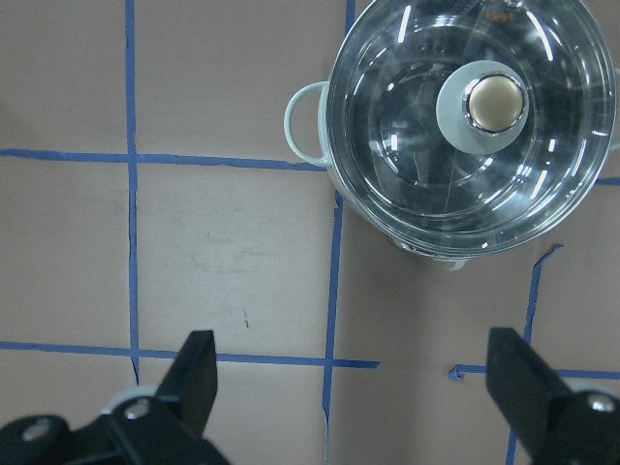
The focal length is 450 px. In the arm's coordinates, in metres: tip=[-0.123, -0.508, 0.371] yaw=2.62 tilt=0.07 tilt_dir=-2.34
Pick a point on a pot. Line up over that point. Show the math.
Pot: pixel (387, 208)
Going straight down, the gripper lands at: (330, 220)
Gap right in the picture ≈ 0.050 m
Gap up in the picture ≈ 0.023 m
Picture right, in the arm's axes = (cos(yaw), sin(yaw)) = (cos(2.62), sin(2.62)) = (-0.867, 0.498)
Picture up, in the arm's axes = (-sin(yaw), cos(yaw)) = (-0.498, -0.867)
Move = gap right × picture right + gap up × picture up = 0.050 × (-0.867, 0.498) + 0.023 × (-0.498, -0.867) = (-0.055, 0.005) m
Target = tip + move = (-0.123, -0.508) + (-0.055, 0.005) = (-0.178, -0.503) m
Length of the move = √((-0.055)² + 0.005²) = 0.055 m
Lined up already (within 0.02 m)? 0.055 ≥ 0.02, so no
